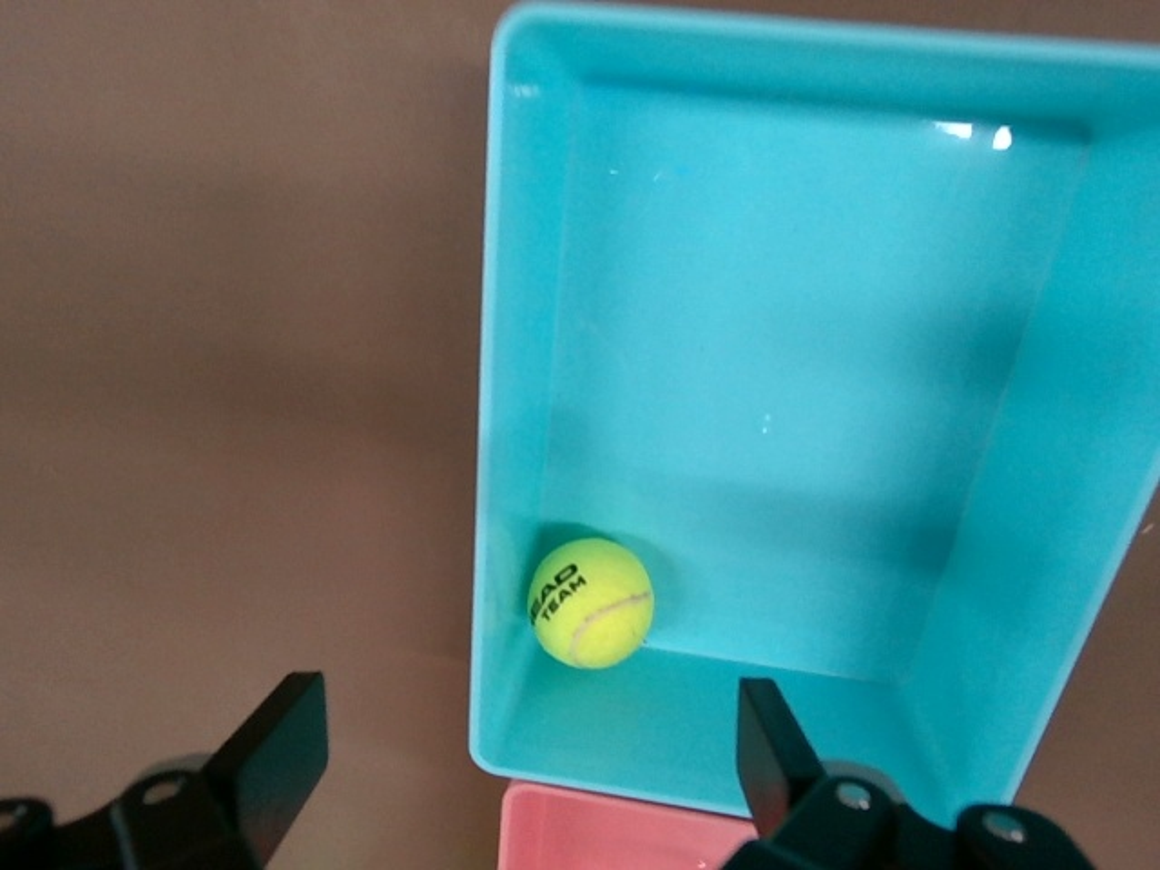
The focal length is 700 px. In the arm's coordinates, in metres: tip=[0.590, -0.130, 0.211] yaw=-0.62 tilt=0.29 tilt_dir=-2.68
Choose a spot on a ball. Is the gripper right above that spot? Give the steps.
Ball: at (588, 602)
Going straight down, the gripper lands at: (615, 406)
Gap right in the image ≈ -0.009 m
Gap up in the image ≈ -0.086 m
Image right, in the arm's axes = (cos(yaw), sin(yaw)) = (cos(-0.62), sin(-0.62)) = (0.814, -0.581)
Image up, in the arm's axes = (-sin(yaw), cos(yaw)) = (0.581, 0.814)
Move = gap right · image right + gap up · image up = -0.009 · (0.814, -0.581) + (-0.086) · (0.581, 0.814) = (-0.057, -0.065) m
Goal = tip + move = (0.590, -0.130) + (-0.057, -0.065) = (0.533, -0.195) m
Distance to move = √((-0.057)² + (-0.065)²) = 0.086 m
Lined up (within 0.02 m)? 0.086 ≥ 0.02, so no
